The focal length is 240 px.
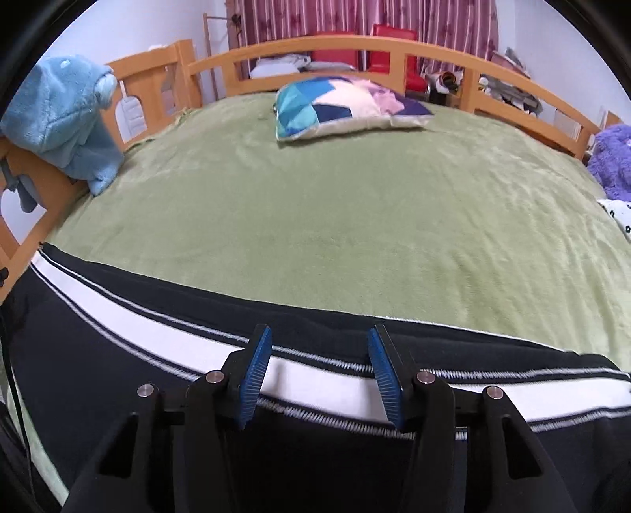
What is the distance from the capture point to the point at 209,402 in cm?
6.3

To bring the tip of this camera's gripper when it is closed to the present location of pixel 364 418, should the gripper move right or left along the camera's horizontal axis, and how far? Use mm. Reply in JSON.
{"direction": "right", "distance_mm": 27}

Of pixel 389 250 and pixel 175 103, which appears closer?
pixel 389 250

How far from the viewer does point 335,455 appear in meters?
0.119

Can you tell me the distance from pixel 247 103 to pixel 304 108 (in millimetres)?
481

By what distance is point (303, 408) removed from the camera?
0.456 ft

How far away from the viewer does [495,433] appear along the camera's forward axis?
4.6 centimetres

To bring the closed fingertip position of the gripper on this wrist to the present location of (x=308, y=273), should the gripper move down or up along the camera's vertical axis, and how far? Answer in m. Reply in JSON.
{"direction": "up", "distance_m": 0.032}

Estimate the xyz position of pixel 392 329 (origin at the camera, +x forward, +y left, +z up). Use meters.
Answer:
(0.167, -0.053, -0.045)

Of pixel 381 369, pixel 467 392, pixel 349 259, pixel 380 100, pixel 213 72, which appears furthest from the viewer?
pixel 213 72

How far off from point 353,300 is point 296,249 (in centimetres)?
8.1

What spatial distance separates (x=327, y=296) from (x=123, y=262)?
0.274 m

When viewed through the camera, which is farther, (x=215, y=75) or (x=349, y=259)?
(x=215, y=75)

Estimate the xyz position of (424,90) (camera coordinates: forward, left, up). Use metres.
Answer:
(1.179, -0.690, 1.167)

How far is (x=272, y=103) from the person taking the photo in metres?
0.676

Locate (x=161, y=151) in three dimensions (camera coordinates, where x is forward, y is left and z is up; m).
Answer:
(0.535, 0.459, 0.337)

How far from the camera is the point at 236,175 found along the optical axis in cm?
36.2

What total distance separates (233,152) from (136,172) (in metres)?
0.304

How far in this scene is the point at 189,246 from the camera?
0.257 m

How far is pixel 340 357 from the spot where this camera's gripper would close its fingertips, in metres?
0.037

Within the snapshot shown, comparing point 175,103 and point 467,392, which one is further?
point 175,103

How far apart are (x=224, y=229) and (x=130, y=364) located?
18.6cm

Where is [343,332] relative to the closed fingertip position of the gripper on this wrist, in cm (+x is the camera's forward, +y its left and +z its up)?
(3.6, -1.5, -0.8)

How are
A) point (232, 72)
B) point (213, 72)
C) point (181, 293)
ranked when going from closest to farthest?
point (181, 293), point (232, 72), point (213, 72)

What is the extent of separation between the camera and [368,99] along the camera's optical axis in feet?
1.372

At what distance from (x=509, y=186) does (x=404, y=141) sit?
0.762 feet

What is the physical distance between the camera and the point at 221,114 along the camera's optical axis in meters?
0.677
